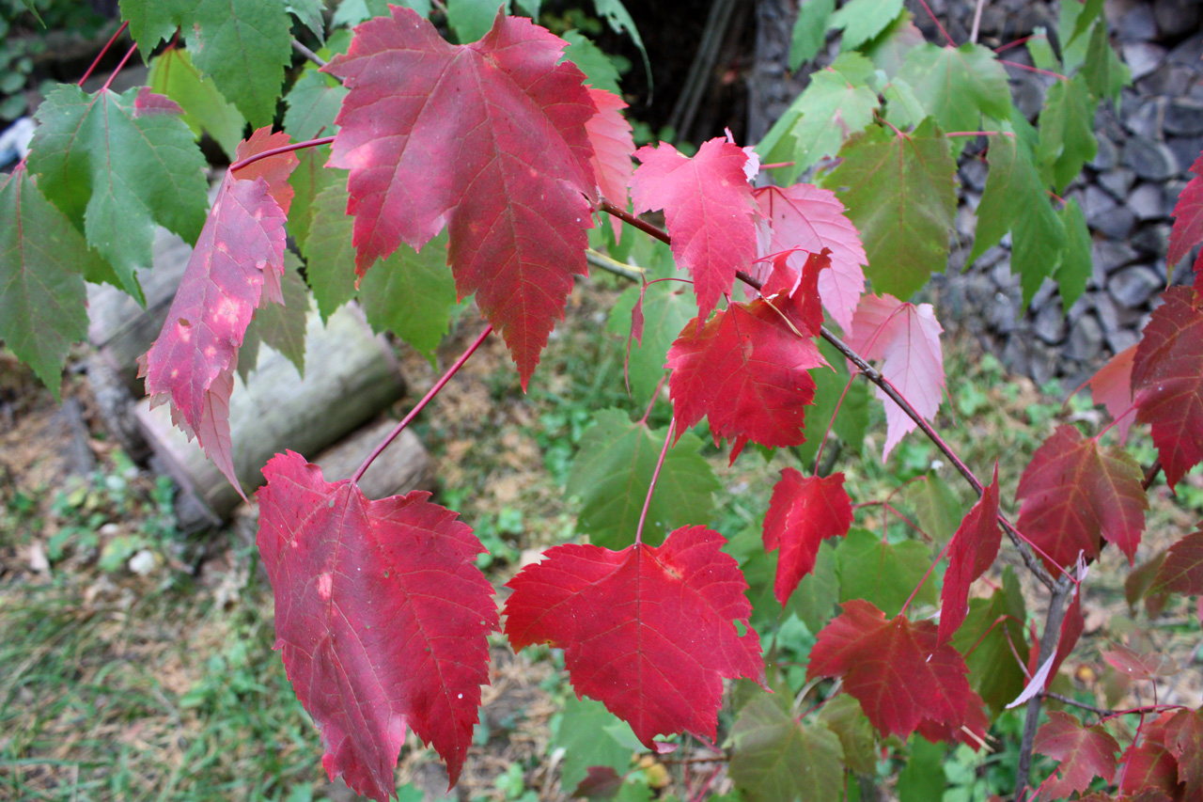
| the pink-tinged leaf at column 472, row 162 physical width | 7.5 cm |
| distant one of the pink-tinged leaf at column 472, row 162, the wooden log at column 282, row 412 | the wooden log |
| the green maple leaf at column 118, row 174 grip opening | 7.6 cm |
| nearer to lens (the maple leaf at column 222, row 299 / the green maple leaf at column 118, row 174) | the maple leaf |
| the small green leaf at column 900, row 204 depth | 33.7 cm |
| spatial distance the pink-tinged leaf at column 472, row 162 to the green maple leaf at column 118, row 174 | 16.9 cm |
